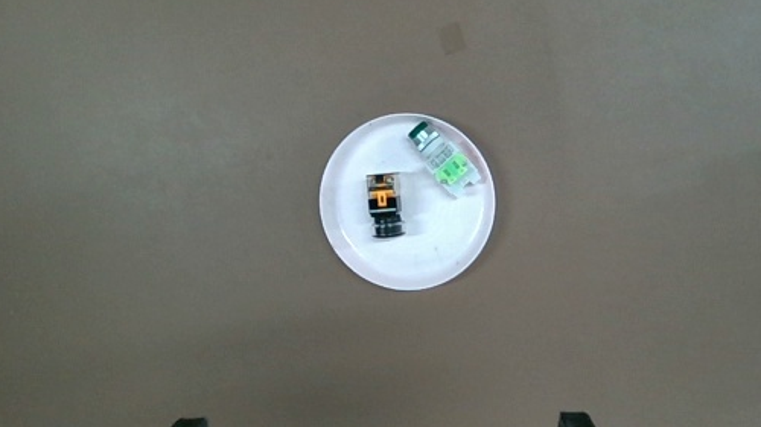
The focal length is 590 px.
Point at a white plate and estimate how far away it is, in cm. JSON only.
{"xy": [448, 228], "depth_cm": 62.2}
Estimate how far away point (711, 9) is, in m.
0.576
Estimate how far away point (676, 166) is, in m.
0.591
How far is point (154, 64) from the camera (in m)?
0.654
